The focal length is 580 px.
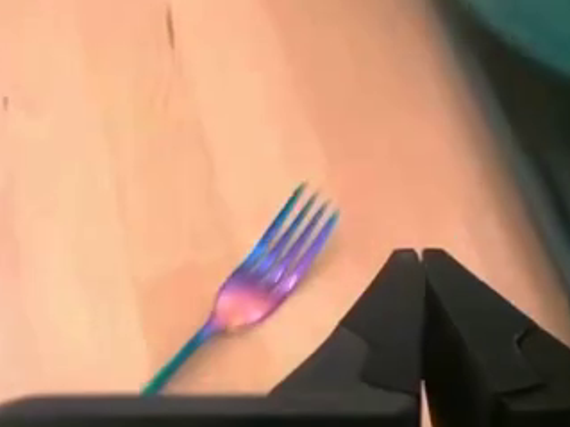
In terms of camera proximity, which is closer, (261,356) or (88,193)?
(261,356)

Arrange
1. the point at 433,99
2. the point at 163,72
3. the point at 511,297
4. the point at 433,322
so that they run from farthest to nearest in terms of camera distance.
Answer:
the point at 163,72
the point at 433,99
the point at 511,297
the point at 433,322

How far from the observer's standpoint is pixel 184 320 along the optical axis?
9.60 inches

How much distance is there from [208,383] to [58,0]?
0.212 m

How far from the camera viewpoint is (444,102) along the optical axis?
24.8 cm

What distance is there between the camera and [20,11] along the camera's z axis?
0.314 metres

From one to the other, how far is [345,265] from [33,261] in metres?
0.137

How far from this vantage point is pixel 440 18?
0.839 feet

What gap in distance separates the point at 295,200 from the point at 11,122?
0.147 meters

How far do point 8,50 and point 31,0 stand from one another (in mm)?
31

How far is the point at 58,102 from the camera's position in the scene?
29.1 cm

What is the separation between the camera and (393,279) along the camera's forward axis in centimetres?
8.7

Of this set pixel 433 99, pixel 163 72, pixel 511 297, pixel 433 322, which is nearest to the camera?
pixel 433 322

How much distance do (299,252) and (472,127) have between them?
9.2 centimetres

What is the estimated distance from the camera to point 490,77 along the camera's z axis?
241 mm

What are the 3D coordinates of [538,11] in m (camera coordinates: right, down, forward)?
(0.113, -0.090, 0.239)

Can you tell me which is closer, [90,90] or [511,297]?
[511,297]

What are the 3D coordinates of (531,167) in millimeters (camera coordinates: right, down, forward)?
(101, -19, 224)

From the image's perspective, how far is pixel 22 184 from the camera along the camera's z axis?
28.1 cm

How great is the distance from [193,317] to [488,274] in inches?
4.73

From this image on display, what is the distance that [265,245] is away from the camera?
0.800 ft

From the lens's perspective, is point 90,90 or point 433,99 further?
point 90,90

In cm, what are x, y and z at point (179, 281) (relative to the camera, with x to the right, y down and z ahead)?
(-4.3, 2.8, 25.0)
